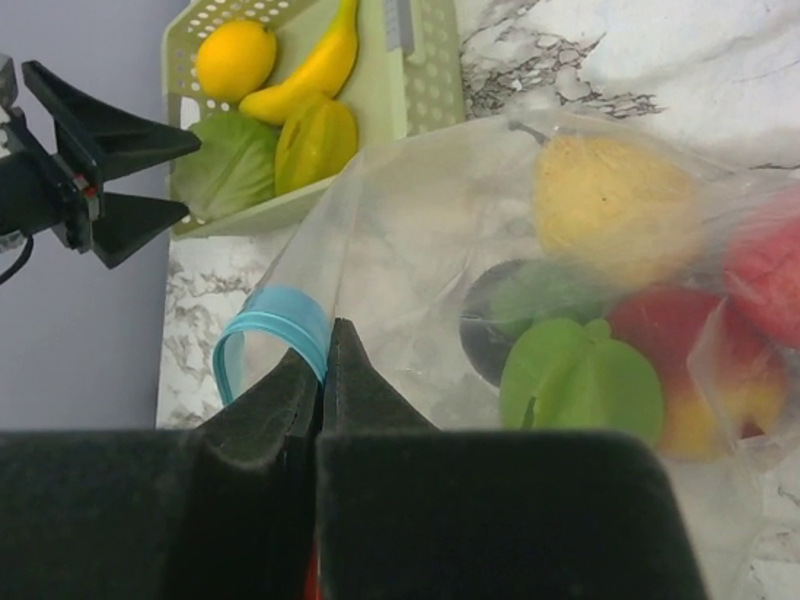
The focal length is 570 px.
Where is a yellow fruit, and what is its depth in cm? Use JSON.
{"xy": [236, 57], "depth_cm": 50.8}
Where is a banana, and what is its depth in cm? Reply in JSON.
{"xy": [324, 72], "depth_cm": 45.5}
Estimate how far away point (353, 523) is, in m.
0.030
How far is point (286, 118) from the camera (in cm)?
47.7
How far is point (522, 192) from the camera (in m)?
0.346
